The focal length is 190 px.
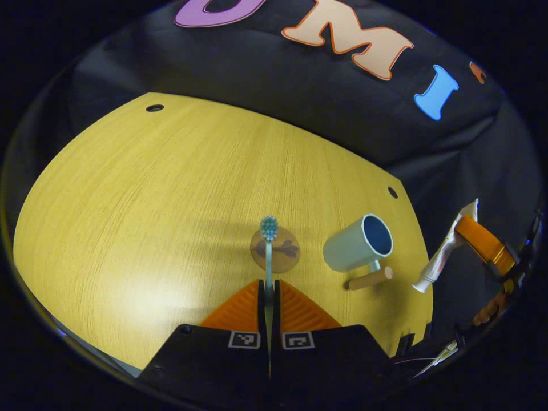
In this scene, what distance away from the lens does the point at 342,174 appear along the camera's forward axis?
50.3 cm

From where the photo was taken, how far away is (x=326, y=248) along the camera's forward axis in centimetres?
29.5

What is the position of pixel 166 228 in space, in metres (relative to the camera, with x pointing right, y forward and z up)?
(-0.152, 0.225, -0.035)

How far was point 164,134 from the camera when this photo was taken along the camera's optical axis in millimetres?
330

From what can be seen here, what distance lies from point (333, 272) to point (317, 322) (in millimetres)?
223

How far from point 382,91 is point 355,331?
0.671 meters

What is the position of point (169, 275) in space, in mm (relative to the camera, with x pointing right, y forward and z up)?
(-132, 188, -101)

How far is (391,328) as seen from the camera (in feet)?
0.798

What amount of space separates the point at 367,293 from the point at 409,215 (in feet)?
1.561

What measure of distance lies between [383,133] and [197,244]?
703 mm

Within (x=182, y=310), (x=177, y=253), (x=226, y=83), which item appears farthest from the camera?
(x=226, y=83)

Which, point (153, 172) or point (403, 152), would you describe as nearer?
point (153, 172)

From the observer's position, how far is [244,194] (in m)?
0.317

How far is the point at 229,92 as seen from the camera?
456 mm

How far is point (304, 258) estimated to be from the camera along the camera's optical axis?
10.95 inches

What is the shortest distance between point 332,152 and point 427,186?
0.617m

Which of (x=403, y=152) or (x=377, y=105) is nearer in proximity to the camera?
(x=377, y=105)

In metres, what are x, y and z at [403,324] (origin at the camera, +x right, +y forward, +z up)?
(0.315, 0.259, -0.323)

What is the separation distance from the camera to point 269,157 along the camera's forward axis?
41.8 cm

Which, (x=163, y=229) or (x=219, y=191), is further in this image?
(x=219, y=191)

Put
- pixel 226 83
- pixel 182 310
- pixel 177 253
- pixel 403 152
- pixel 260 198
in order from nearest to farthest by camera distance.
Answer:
pixel 182 310
pixel 177 253
pixel 260 198
pixel 226 83
pixel 403 152

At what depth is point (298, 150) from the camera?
488mm

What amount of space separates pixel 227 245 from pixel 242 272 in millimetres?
49
